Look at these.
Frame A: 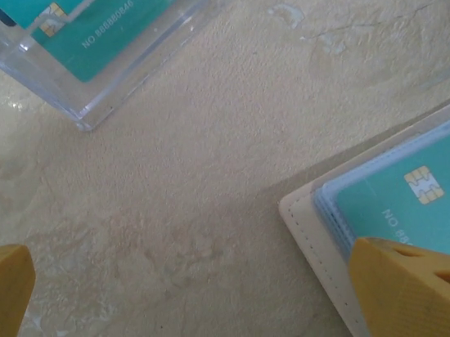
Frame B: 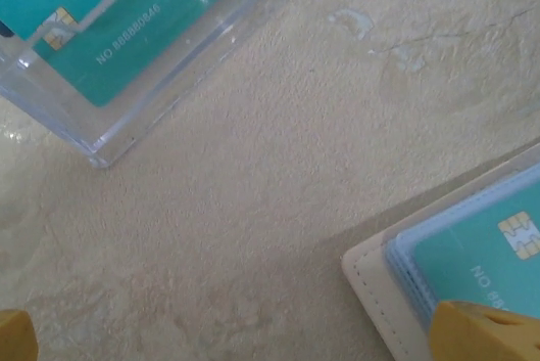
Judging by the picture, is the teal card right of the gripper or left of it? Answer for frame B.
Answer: Right.
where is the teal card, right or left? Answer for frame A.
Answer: Right.
